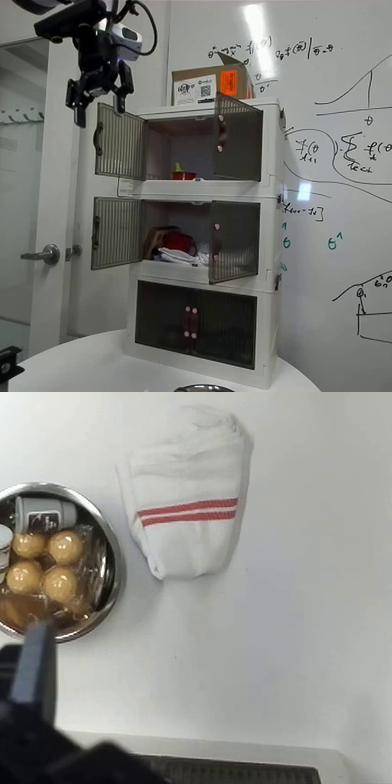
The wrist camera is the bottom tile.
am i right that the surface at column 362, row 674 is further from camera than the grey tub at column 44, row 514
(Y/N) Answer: Y.
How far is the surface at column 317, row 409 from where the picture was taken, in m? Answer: 0.827m.
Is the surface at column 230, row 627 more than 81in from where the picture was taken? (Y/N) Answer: N.
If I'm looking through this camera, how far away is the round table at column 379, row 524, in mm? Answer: 867mm.
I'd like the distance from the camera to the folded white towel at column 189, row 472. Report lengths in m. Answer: 0.817m.
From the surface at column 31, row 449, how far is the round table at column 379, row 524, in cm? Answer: 46.9cm.
